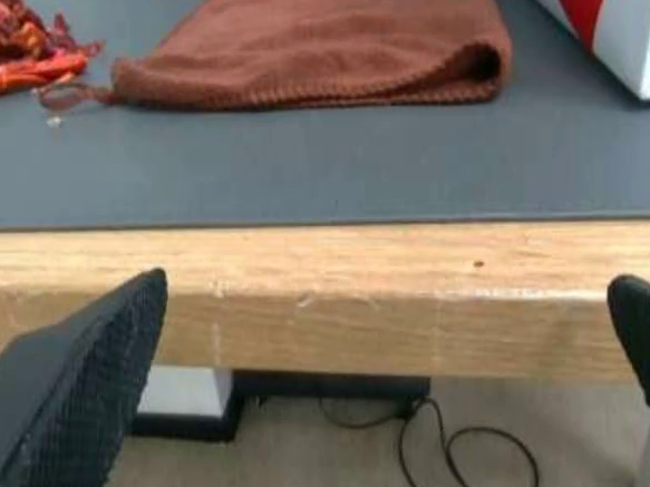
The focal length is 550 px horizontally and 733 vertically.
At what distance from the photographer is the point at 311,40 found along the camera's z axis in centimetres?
30.2

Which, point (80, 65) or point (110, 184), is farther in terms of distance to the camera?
point (80, 65)

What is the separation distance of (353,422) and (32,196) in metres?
1.029

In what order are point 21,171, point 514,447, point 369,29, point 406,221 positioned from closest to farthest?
1. point 406,221
2. point 21,171
3. point 369,29
4. point 514,447

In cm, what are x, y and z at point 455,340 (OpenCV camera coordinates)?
(3.7, 2.0, 14.9)

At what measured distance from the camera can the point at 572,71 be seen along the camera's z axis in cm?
24.9

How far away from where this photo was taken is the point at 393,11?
0.321m

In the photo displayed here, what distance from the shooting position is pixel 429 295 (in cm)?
14.5

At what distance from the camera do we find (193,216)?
186mm

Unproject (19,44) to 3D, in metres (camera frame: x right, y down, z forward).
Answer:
(-0.184, -0.090, 0.335)

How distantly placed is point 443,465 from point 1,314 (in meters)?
1.010

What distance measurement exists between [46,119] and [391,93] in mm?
170

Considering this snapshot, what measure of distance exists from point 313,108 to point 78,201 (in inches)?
4.04

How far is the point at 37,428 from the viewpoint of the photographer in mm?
77

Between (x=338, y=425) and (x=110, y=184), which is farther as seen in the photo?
(x=338, y=425)

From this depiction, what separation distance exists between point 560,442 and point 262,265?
107.8 centimetres

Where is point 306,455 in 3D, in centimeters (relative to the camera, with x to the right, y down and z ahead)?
(-3.7, 33.3, 112.9)

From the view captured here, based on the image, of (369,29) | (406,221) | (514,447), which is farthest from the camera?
(514,447)

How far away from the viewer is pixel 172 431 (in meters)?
1.198

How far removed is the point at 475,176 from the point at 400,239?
0.040 metres

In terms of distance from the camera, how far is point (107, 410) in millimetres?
97

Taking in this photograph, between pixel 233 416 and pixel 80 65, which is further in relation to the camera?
pixel 233 416

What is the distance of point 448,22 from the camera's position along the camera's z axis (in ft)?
0.940
